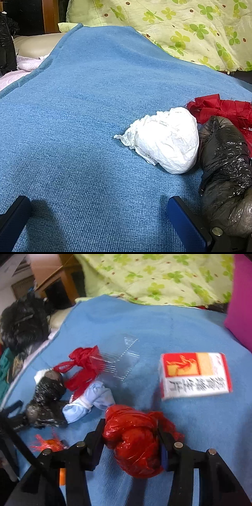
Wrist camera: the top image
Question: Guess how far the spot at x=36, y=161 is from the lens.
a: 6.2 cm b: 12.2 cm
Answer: b

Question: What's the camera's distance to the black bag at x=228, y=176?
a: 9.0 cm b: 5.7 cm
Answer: a

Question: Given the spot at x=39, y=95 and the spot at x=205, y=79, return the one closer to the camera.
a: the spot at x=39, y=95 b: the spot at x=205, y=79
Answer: a

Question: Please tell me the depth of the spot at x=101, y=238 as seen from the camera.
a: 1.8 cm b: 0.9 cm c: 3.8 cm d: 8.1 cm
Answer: d

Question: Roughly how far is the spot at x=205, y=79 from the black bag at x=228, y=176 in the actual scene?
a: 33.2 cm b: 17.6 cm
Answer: a

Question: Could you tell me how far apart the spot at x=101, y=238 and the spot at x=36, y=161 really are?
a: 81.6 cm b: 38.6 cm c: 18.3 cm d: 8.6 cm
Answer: d

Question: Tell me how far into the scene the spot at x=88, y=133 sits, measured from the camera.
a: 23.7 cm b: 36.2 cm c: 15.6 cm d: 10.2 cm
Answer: c

